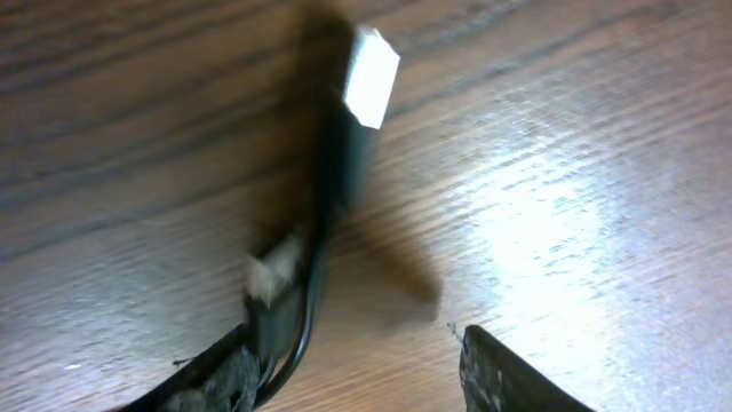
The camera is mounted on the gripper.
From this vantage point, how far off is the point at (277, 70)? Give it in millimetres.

65 millimetres

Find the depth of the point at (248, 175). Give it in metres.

0.073 metres

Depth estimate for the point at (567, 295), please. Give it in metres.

0.104 metres

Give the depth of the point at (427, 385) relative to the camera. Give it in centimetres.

11.1 centimetres

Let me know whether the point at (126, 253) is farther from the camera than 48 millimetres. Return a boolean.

true

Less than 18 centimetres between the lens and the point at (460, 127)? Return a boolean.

true

